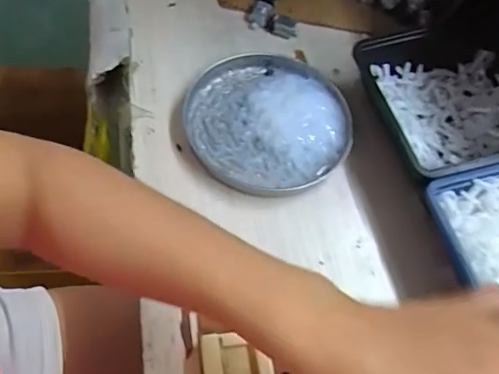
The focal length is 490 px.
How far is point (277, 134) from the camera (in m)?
0.424
